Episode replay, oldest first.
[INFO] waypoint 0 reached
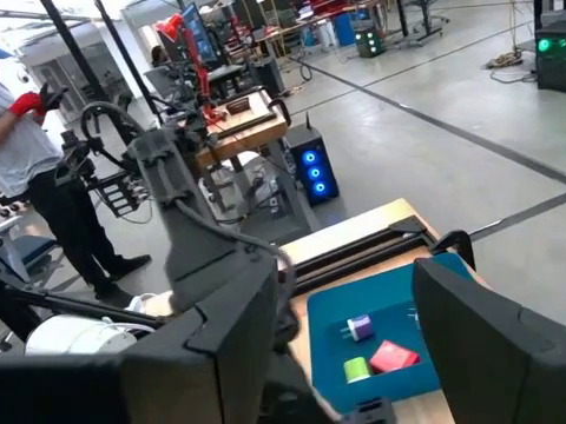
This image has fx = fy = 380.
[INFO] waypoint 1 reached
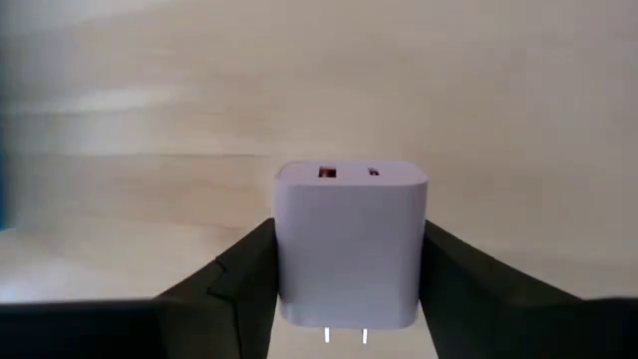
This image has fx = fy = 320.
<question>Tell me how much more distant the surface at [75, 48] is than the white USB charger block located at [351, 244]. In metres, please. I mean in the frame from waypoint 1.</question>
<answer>0.14</answer>
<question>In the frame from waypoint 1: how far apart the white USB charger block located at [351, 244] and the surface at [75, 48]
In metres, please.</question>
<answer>0.25</answer>
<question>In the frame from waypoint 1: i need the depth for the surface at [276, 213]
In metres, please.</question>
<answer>0.09</answer>
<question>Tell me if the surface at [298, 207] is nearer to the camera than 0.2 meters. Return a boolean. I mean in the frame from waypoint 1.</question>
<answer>true</answer>
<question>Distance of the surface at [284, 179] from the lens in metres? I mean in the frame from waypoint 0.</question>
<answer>2.29</answer>
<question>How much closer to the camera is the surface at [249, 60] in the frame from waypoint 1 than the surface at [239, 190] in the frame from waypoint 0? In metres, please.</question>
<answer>2.77</answer>
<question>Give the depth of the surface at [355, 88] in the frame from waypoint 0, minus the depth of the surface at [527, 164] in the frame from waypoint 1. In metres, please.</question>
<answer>4.89</answer>
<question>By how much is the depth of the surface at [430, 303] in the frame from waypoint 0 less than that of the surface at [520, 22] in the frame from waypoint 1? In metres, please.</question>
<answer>0.04</answer>
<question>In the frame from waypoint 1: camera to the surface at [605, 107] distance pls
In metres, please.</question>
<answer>0.12</answer>
